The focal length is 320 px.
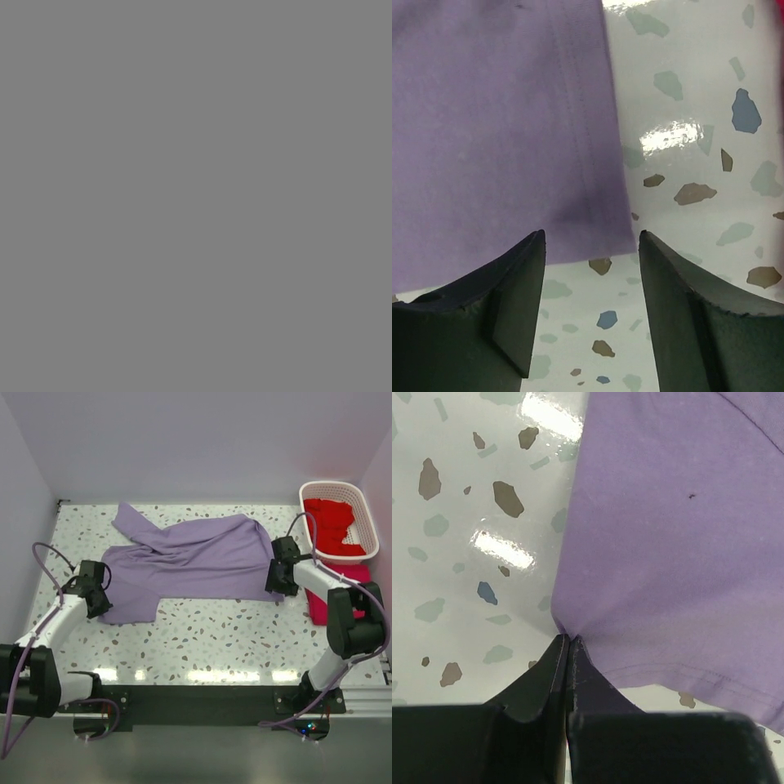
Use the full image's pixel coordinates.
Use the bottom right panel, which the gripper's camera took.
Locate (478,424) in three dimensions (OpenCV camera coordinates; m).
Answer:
(-0.056, -0.083, 0.161)

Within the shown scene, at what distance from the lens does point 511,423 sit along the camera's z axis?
0.16 metres

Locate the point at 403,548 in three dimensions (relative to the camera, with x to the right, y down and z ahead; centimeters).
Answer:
(-10.5, -2.3, 18.0)

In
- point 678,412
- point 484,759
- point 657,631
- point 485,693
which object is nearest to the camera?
point 484,759

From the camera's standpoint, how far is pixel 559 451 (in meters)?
0.17

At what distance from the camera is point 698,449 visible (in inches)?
6.44

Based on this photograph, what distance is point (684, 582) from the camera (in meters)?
0.18

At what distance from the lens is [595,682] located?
8.9 cm

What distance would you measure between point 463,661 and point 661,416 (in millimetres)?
181

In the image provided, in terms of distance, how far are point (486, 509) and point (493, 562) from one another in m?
0.03

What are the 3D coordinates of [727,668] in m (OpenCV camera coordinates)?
(0.089, 0.051, 0.202)

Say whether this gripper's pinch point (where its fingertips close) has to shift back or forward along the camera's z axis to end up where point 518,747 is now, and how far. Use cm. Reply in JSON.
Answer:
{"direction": "back", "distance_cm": 10.2}

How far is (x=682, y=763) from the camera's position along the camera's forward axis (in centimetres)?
3.0

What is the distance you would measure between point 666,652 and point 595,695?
12.4 cm

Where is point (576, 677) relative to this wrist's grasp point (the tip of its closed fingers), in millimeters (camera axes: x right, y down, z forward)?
(5, 1, -55)

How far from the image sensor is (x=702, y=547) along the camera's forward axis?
175 millimetres

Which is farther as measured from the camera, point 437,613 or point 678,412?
point 437,613

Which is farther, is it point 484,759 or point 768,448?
point 768,448

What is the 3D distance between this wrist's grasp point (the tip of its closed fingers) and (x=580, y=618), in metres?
0.04

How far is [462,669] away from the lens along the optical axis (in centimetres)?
20.3

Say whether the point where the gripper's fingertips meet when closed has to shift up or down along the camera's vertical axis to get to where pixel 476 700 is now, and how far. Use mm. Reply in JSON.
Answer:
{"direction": "down", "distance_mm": 49}

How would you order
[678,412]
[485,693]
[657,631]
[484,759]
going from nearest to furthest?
[484,759], [678,412], [657,631], [485,693]

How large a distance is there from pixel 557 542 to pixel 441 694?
0.422 ft

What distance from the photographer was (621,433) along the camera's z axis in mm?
162

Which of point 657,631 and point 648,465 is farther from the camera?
point 657,631

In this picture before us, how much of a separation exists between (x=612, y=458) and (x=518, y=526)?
0.06 metres

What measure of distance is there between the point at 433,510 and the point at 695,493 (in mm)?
142
